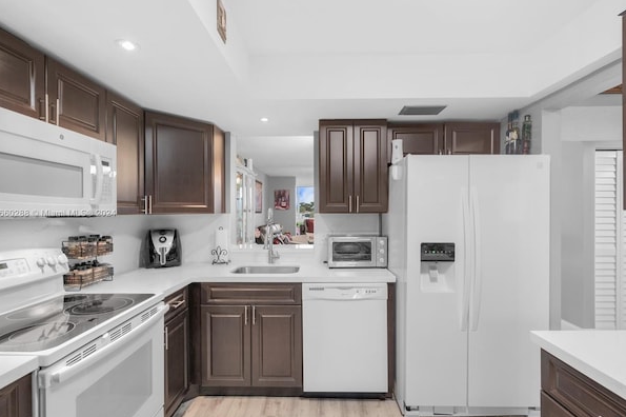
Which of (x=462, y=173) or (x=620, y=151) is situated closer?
(x=462, y=173)

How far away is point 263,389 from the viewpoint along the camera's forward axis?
2512mm

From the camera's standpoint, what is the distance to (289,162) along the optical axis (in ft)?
17.0

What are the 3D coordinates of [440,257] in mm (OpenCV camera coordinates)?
(819, 315, 2183)

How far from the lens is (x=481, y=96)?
2301mm

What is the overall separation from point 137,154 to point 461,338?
99.5 inches

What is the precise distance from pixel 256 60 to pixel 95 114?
3.40 feet

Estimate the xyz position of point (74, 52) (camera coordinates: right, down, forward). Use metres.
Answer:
(-1.12, -0.73, 1.64)

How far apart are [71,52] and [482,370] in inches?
115

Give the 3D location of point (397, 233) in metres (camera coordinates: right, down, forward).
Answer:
(0.62, 0.18, 2.48)

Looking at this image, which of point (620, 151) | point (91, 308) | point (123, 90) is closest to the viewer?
point (91, 308)

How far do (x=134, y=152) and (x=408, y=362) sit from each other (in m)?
2.34

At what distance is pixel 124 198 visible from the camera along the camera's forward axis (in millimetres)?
2256

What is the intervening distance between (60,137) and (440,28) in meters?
2.05

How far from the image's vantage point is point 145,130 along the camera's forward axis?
8.31 ft

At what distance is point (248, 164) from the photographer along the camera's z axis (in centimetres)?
411

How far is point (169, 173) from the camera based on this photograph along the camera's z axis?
2644 mm

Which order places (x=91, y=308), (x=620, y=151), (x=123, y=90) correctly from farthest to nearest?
(x=620, y=151)
(x=123, y=90)
(x=91, y=308)

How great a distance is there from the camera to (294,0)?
68.4 inches

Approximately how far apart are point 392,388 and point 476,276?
3.40 ft

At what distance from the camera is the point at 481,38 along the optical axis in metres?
2.11

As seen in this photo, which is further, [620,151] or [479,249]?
[620,151]

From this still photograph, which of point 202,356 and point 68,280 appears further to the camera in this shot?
point 202,356
